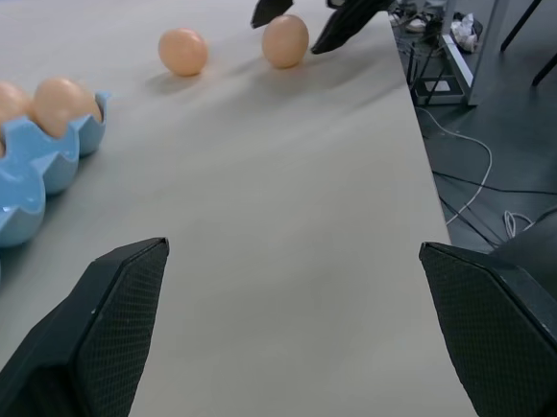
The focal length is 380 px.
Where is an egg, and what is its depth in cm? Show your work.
Location: (61, 102)
Opposite edges: (36, 115), (91, 93)
Span in pixels = √((91 − 36)² + (115 − 93)²) = 59 px
Physical span ≈ 4.2 cm
Depth = focal length × physical span ÷ span in pixels = 380 × 4.2 ÷ 59 = 27.1 cm
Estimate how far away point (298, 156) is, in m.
0.253
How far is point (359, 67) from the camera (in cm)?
34.4
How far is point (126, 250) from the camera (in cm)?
8.6
